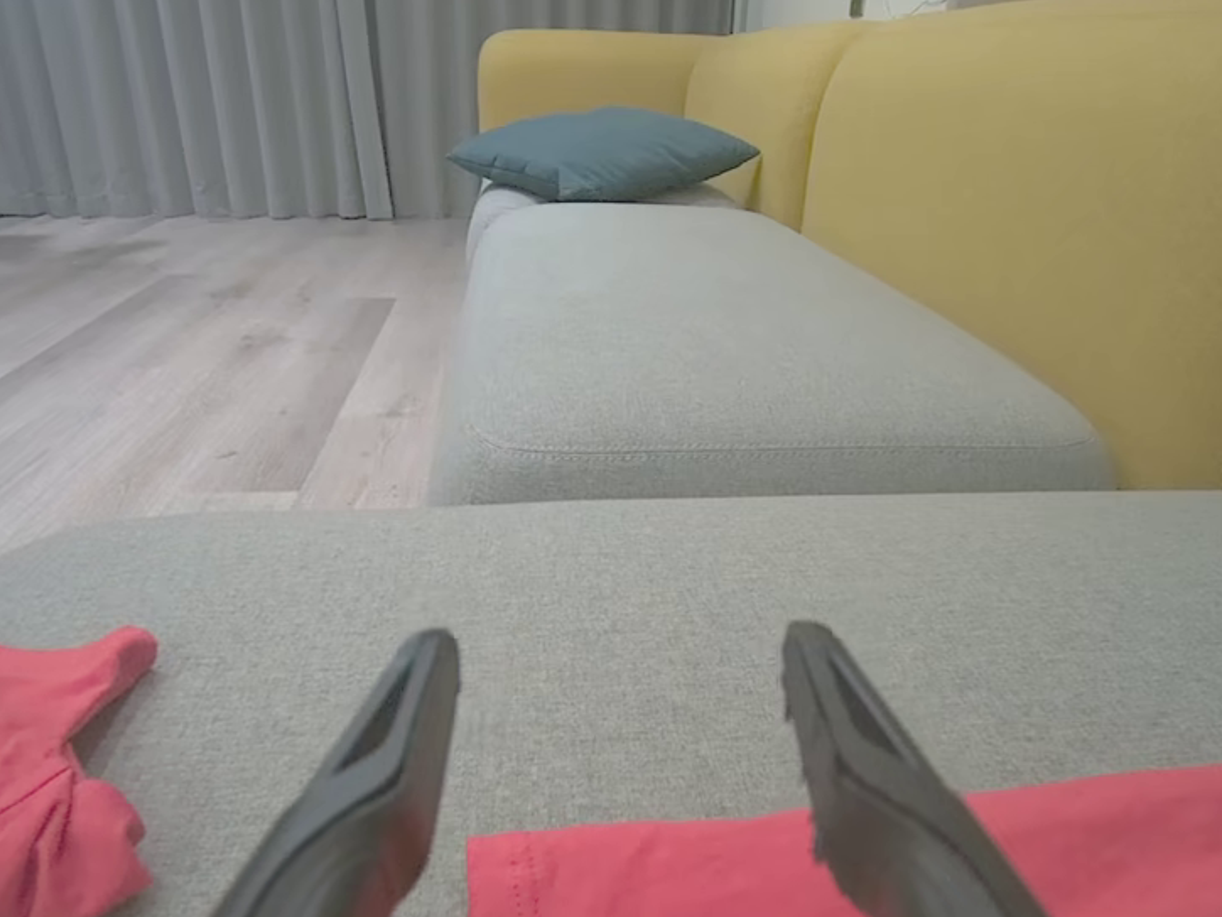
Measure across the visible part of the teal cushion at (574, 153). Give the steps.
Actual span ~ 65.0 cm
Opposite edges: (451, 153), (756, 153)
Apparent span = 756 - 451 = 305 px
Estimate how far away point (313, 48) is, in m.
3.144
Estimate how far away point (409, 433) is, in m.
1.499
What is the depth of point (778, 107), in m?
1.637
